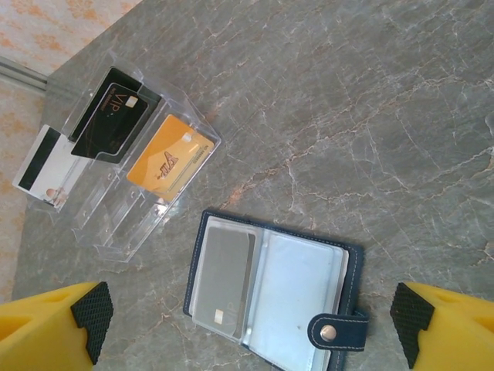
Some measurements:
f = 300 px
| farther one between the gold VIP card seen at (177, 150) and the card holder seen at (280, 286) | The gold VIP card. |
| estimated 3D distance, the card holder seen at (280, 286) to the dark credit card seen at (105, 139) | 22.3 centimeters. |
| measured depth of the dark credit card seen at (105, 139) | 30.5 centimeters. |
| the dark credit card seen at (105, 139) real width | 4.4 centimeters. |
| width of the gold VIP card seen at (177, 150) | 5.5 centimeters. |
